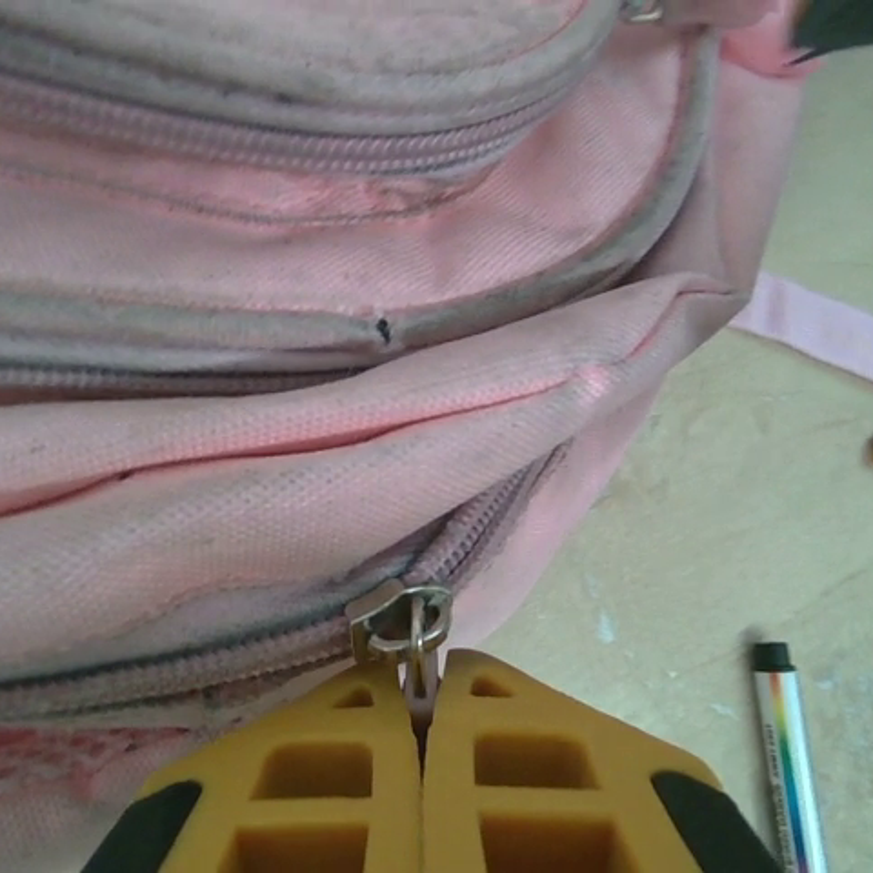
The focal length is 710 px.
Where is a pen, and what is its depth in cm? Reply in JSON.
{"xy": [792, 764], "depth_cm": 19.4}
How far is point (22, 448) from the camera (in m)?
0.068
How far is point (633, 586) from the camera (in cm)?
19.4
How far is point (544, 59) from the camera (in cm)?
9.3
